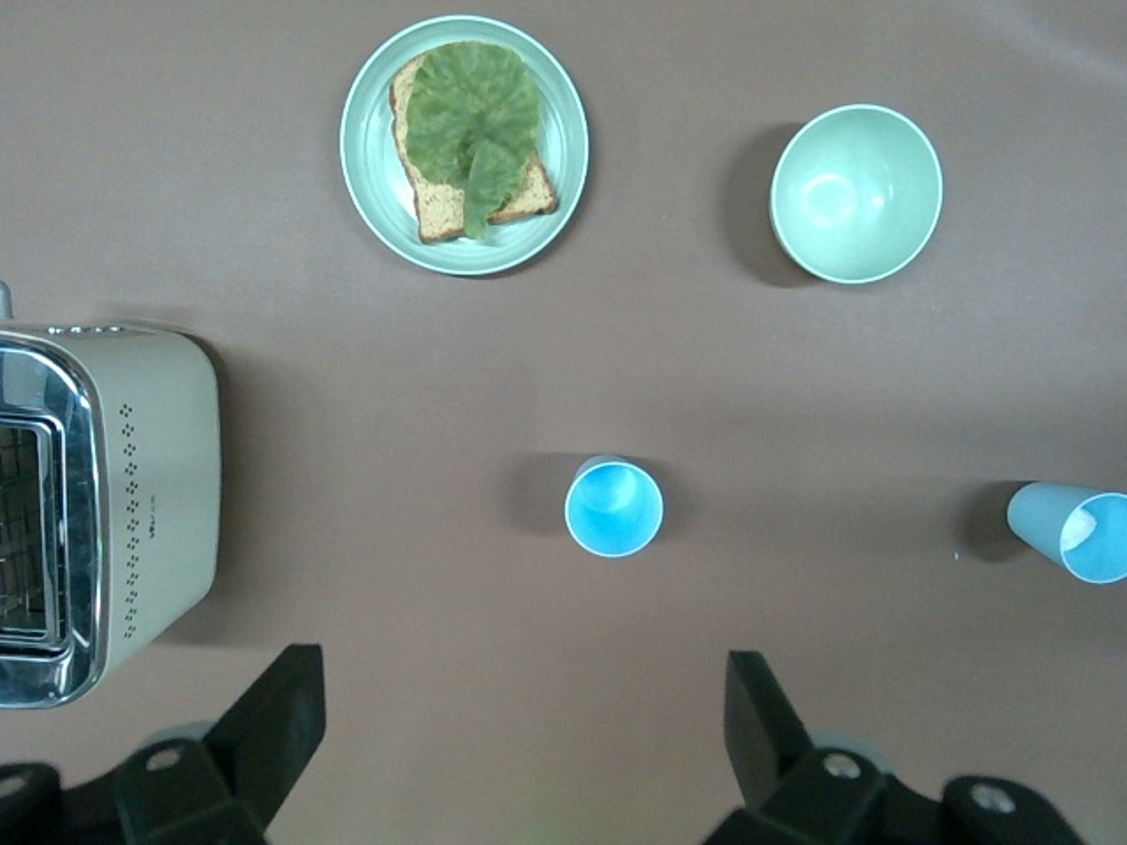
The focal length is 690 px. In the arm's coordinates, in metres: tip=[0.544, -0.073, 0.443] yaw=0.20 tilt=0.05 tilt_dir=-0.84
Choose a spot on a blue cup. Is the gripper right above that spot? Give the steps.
Blue cup: at (611, 509)
Where the gripper would land: (546, 436)
Gap right in the image ≈ 0.056 m
Gap up in the image ≈ -0.065 m
Image right, in the arm's axes = (cos(yaw), sin(yaw)) = (cos(0.20), sin(0.20)) = (0.980, 0.199)
Image up, in the arm's axes = (-sin(yaw), cos(yaw)) = (-0.199, 0.980)
Move = gap right * image right + gap up * image up = 0.056 * (0.980, 0.199) + (-0.065) * (-0.199, 0.980) = (0.068, -0.053) m
Goal = tip + move = (0.544, -0.073) + (0.068, -0.053) = (0.612, -0.126) m
Distance to move = sqrt(0.068^2 + (-0.053)^2) = 0.086 m
Lined up (within 0.02 m)? 0.086 >= 0.02, so no
